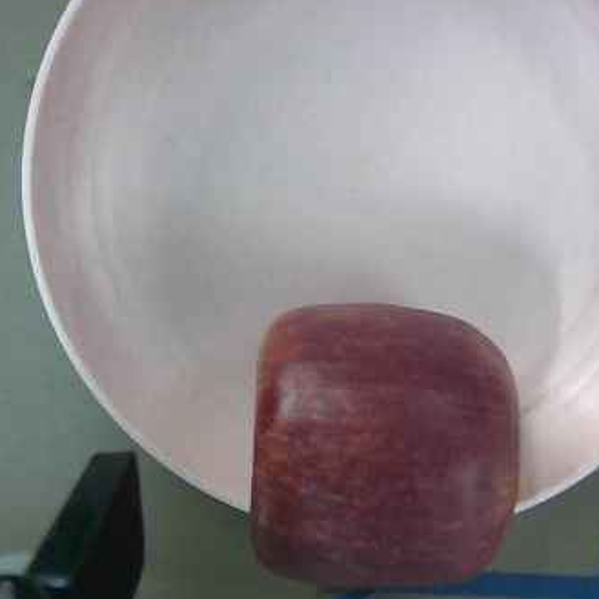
How should I move — left/right, up/down — so the gripper aims at the plate at pixel (372,68)?
left: 0.2 centimeters and up: 7.7 centimeters

Could you estimate how far the dark red apple at pixel (386,408) is from the fingertips of the gripper?
3.9 centimeters

Tell me whether the jaws would still fall short of the plate at pixel (372,68) once pushed 4 centimeters along their axis. (yes/no)
yes

